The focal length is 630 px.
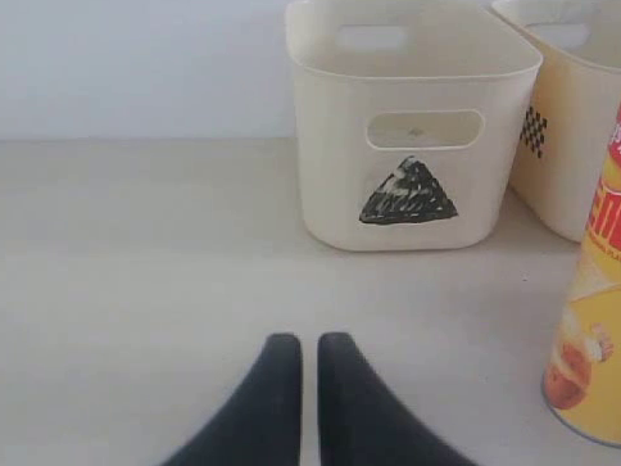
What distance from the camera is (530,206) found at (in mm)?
548

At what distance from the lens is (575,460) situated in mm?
334

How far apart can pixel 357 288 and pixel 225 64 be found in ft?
1.032

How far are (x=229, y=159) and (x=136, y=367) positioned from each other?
0.988 ft

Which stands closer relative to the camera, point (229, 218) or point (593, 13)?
point (229, 218)

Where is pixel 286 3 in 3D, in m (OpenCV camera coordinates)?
(-0.023, -0.226, 0.625)

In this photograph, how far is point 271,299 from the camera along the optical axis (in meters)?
0.446

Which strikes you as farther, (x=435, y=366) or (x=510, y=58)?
(x=510, y=58)

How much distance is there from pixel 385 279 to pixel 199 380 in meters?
0.161

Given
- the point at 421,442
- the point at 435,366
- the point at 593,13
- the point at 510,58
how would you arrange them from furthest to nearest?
1. the point at 593,13
2. the point at 510,58
3. the point at 435,366
4. the point at 421,442

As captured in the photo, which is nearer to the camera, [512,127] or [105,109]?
[512,127]

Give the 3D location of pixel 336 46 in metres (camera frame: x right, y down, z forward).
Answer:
(0.027, -0.189, 0.643)

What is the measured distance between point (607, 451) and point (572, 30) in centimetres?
45.7

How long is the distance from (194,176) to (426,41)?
0.266 metres

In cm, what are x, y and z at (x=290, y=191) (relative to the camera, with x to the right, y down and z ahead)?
(-1.8, -3.8, 58.5)

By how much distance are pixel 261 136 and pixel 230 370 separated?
0.364 m

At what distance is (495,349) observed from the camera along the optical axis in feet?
1.328

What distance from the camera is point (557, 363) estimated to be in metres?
0.349

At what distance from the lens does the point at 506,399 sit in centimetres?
36.9

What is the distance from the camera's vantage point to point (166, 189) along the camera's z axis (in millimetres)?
587

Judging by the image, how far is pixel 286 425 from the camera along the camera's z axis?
3.22 inches

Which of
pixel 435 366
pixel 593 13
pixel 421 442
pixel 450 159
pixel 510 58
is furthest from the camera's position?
pixel 593 13

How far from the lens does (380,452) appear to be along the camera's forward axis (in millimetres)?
74
